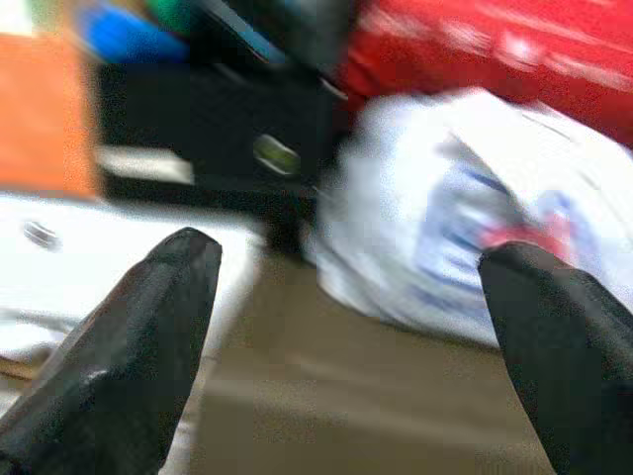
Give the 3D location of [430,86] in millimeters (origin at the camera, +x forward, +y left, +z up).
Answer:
(426, -122, 157)

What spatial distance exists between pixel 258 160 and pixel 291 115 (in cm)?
5.0

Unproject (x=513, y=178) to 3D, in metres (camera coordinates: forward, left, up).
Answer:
(0.311, -0.154, 0.043)

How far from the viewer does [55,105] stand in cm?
34.6

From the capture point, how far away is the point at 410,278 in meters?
0.341

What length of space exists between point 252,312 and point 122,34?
243 mm

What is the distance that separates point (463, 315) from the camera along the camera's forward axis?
346 millimetres

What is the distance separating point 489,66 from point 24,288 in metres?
0.543

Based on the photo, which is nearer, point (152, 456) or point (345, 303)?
point (152, 456)

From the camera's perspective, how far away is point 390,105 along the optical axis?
1.337ft

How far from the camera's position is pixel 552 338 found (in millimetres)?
72

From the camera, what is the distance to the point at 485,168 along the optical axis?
325 millimetres

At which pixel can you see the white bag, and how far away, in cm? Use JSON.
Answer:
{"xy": [464, 238], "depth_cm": 33.9}

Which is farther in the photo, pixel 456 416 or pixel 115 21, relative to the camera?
pixel 115 21

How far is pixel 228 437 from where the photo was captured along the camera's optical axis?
0.259m

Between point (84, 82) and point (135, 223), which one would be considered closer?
point (84, 82)

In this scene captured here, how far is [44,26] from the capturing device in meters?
0.335

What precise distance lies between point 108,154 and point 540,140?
378 mm
